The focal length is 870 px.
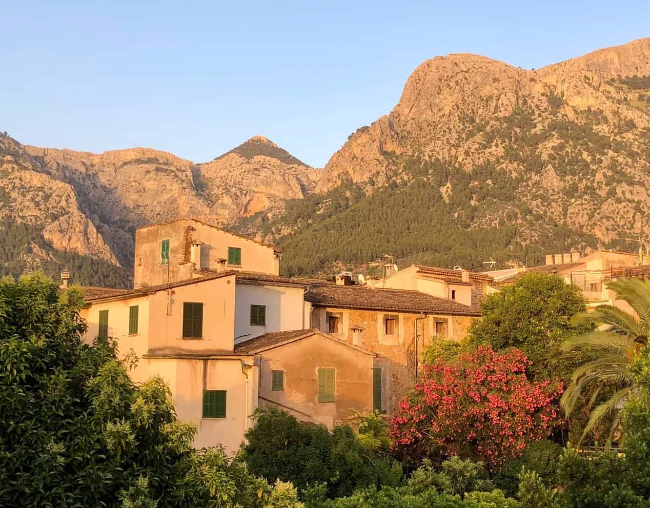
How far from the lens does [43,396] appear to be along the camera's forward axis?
12477mm

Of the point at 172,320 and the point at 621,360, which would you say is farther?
the point at 172,320

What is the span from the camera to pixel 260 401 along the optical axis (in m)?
35.1

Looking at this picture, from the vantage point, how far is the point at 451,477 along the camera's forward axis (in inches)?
1093

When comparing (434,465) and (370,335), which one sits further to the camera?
(370,335)

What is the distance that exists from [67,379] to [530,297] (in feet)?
88.2

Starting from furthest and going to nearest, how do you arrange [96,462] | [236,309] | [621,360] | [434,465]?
[236,309], [434,465], [621,360], [96,462]

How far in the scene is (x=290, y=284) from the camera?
135 ft

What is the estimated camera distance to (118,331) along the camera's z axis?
37.1 m

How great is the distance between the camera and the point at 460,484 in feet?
90.4

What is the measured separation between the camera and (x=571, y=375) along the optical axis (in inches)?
1270

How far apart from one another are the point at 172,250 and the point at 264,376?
15.3m

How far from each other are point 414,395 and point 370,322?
30.7 ft

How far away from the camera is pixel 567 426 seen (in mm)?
33872

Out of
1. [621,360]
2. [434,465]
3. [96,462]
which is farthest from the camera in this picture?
[434,465]

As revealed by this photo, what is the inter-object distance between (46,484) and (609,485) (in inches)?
426

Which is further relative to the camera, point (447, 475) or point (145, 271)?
point (145, 271)

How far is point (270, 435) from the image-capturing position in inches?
1114

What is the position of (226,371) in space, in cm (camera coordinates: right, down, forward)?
(-395, 471, 3471)

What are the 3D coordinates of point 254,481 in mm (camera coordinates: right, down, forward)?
(-1163, 3786, 14318)

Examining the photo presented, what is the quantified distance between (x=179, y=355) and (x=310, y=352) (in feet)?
19.2

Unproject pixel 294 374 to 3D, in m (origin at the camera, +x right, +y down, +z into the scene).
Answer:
(-1.28, 5.04, 36.28)

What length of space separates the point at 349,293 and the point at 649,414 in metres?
28.1
